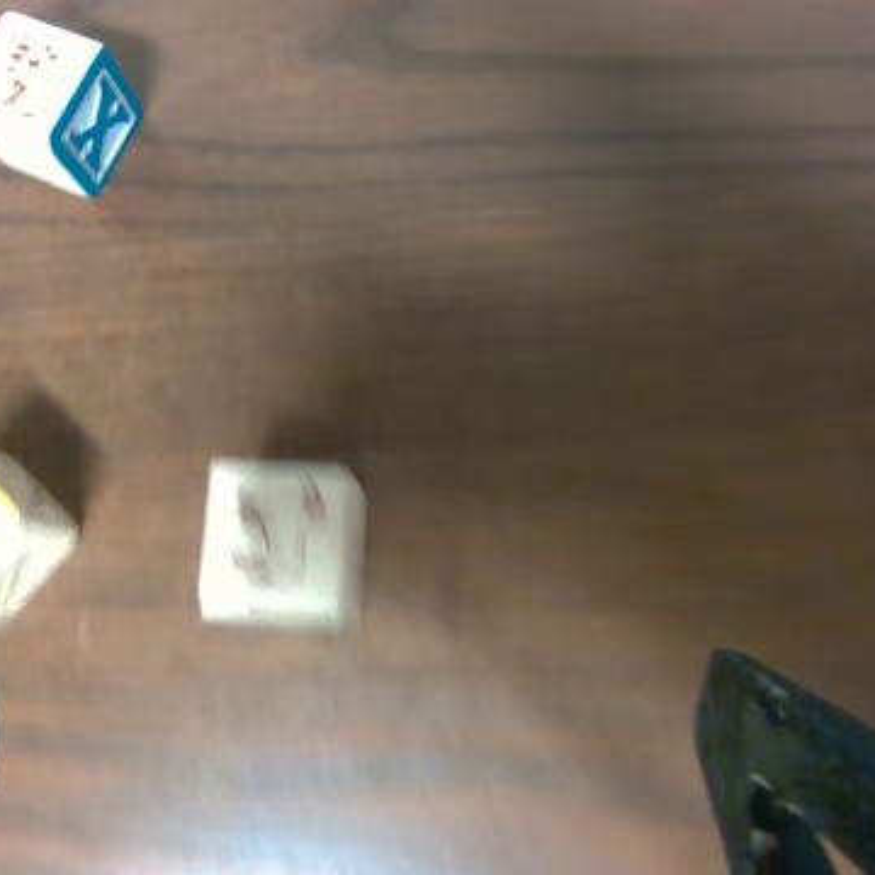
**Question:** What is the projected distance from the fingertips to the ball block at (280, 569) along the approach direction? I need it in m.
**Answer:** Roughly 0.061 m

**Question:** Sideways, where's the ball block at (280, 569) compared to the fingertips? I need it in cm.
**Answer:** Left 1.0 cm

